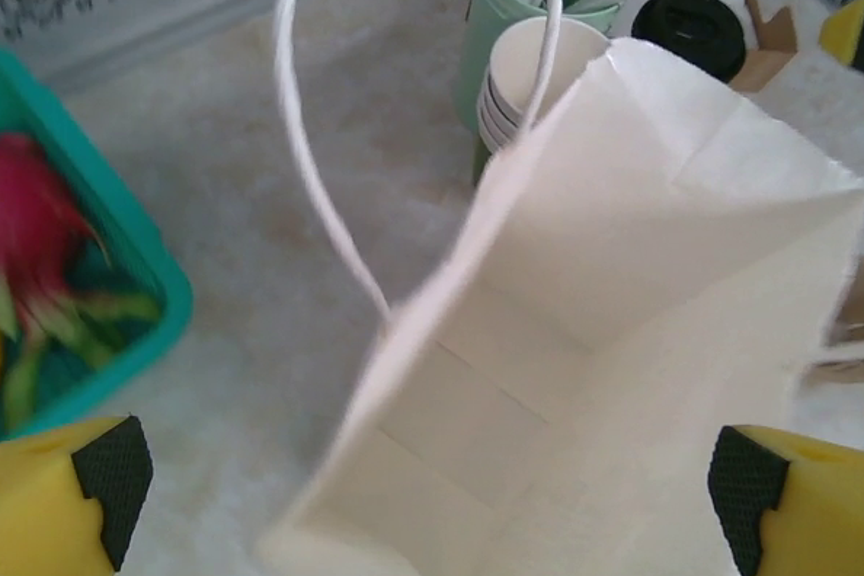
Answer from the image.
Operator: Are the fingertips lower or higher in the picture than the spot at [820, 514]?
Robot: higher
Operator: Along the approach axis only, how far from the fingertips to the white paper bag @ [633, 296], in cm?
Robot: 22.3cm
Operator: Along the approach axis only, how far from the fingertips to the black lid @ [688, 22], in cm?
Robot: 39.2cm
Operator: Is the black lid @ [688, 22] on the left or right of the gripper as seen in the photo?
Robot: right
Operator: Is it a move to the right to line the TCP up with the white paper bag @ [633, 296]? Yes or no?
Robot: yes
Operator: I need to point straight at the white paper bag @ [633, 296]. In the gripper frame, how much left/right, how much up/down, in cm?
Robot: right 12.1cm / down 10.6cm
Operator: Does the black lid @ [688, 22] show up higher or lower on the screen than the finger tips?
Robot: higher
